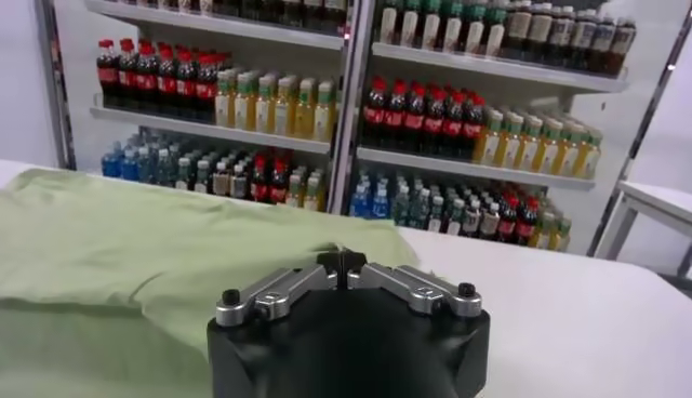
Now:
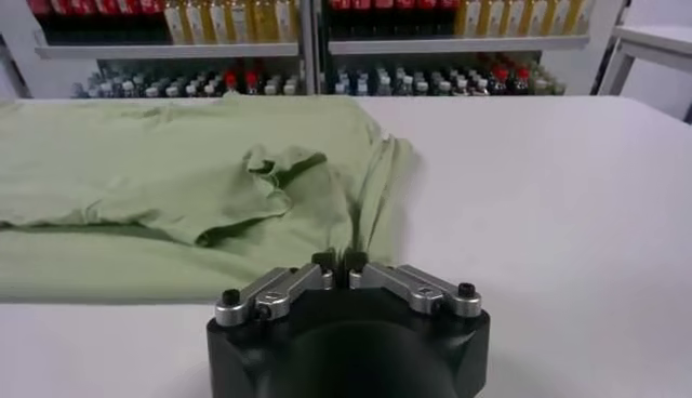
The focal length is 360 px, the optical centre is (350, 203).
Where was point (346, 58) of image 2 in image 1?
[370, 162]
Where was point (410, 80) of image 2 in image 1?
[427, 193]
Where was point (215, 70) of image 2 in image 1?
[246, 151]
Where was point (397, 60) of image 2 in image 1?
[416, 170]
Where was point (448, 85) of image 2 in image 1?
[462, 203]
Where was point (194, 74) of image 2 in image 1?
[225, 151]
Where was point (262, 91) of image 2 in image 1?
[287, 179]
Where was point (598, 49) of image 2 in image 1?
[603, 194]
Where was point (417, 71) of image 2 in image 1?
[434, 185]
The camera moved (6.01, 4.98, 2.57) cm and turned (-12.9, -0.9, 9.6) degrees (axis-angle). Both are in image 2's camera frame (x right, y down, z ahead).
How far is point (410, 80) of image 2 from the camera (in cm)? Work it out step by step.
Same point in image 1: (427, 193)
Lens distortion: small
Without the rotation = (427, 193) rotated by (12.9, 0.9, -9.6) degrees = (426, 96)
Shift in x = 426 − 410 = 16 px
Pixels from centre = 426 − 350 = 76 px
Depth = (focal length × move right − pixels from centre × move ahead) ÷ shift = (360 × 6.01 − 76 × 2.57) ÷ 16 = (2163.6 − 195.32) ÷ 16 = 1968.28 ÷ 16 = 123.0 cm
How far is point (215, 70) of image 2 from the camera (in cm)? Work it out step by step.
Same point in image 1: (246, 151)
Lens distortion: small
Without the rotation = (246, 151) rotated by (12.9, 0.9, -9.6) degrees = (232, 84)
Shift in x = 232 − 215 = 17 px
Pixels from centre = 232 − 350 = -118 px
Depth = (focal length × move right − pixels from centre × move ahead) ÷ shift = (360 × 6.01 − (-118) × 2.57) ÷ 17 = (2163.6 − (-303.26)) ÷ 17 = 2466.86 ÷ 17 = 145.1 cm
